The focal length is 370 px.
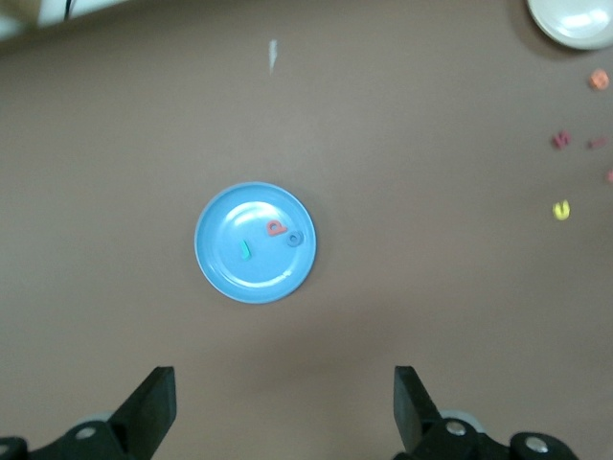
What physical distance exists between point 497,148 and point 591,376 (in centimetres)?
44.2

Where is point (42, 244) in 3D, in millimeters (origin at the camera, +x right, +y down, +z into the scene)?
(-452, 18, 623)

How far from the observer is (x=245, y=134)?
0.624 metres

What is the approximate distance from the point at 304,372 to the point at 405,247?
0.279 meters

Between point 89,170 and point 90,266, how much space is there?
0.537 ft

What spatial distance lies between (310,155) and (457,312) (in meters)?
0.373

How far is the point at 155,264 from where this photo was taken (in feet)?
2.067

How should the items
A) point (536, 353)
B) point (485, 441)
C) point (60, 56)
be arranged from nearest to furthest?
1. point (485, 441)
2. point (60, 56)
3. point (536, 353)

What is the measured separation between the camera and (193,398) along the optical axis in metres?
0.642

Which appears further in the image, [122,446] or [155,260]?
[155,260]

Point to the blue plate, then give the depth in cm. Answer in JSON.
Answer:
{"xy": [230, 278], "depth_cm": 62.3}

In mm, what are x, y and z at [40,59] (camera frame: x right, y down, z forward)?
(-445, -288, 610)

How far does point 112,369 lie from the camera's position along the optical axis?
636 millimetres

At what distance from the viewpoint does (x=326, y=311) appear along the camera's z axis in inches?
25.24

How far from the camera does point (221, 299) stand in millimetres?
636

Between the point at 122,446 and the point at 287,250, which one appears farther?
the point at 287,250

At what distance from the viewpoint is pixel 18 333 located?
2.065 feet

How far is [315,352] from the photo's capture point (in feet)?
2.112
